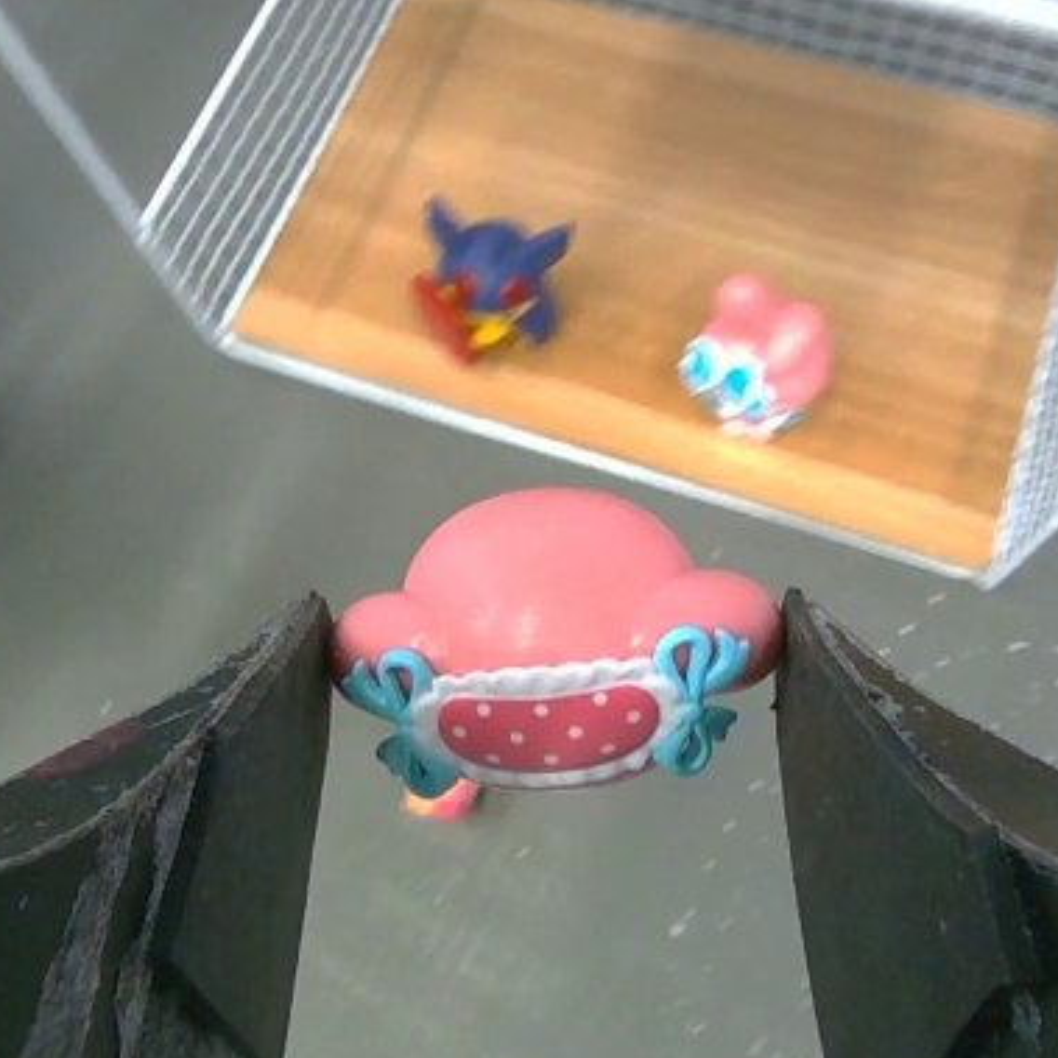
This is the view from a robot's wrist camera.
1. need width of the small figurine at 760,361
(Unit: millimetres)
Somewhere near 44 mm.
2. Give me the range from the camera to the pink toy at 554,646. (Unit: millimetres)
129 mm from the camera.
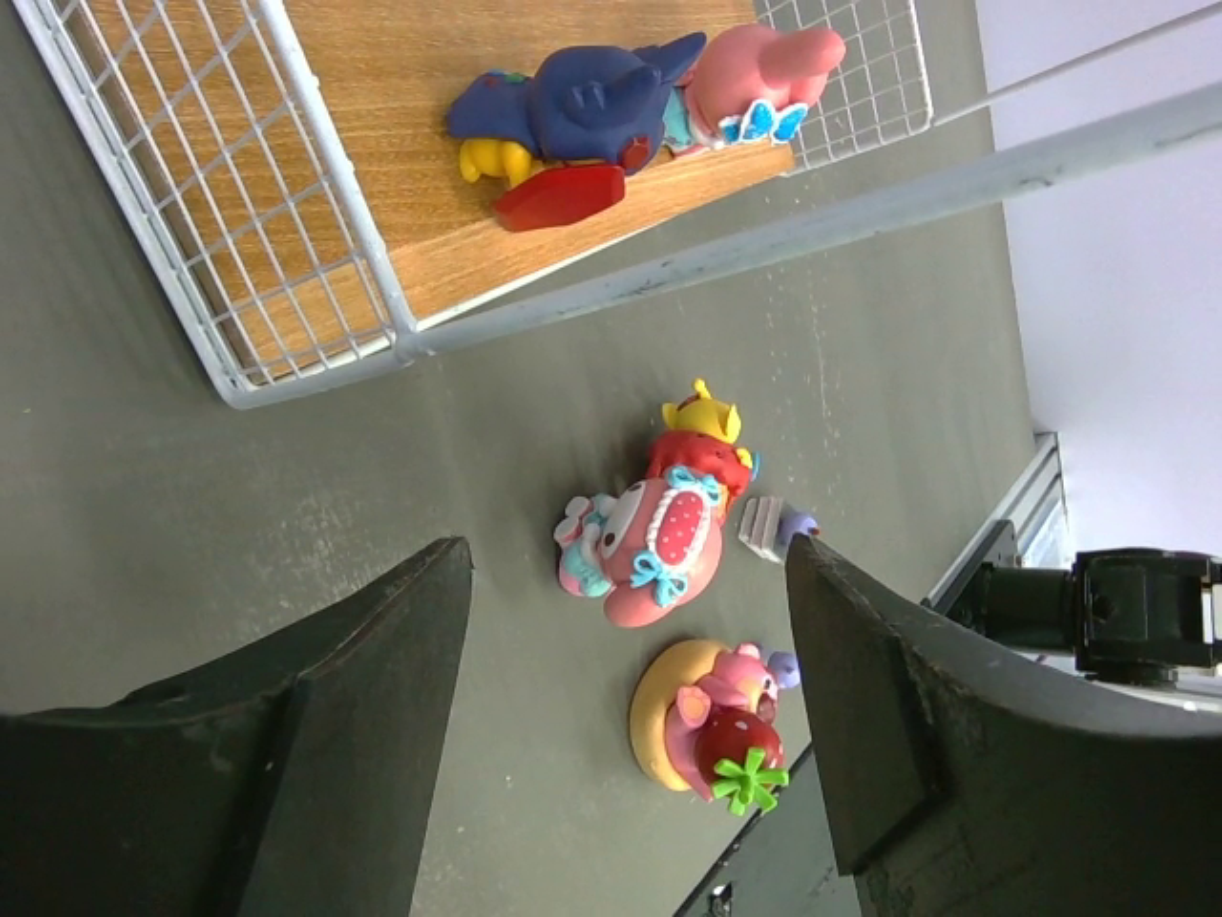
3. need width of the pink toy at 642,549
(Unit: millimetres)
Somewhere near 40 mm.
4. Give me the range from the camera to the pink toy at 642,549. (Unit: millimetres)
225 mm from the camera.
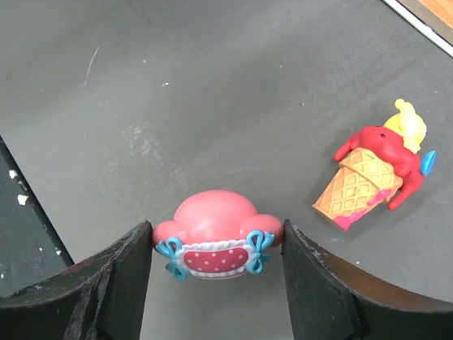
5. Give me the range from the camera to the small figurine at 217,237. (Unit: millimetres)
127 mm from the camera.
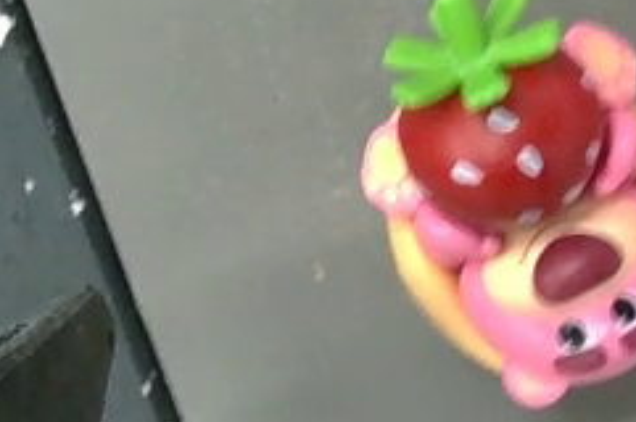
6. Give me the range from the camera to the strawberry toy. (Unit: millimetres)
144 mm from the camera.
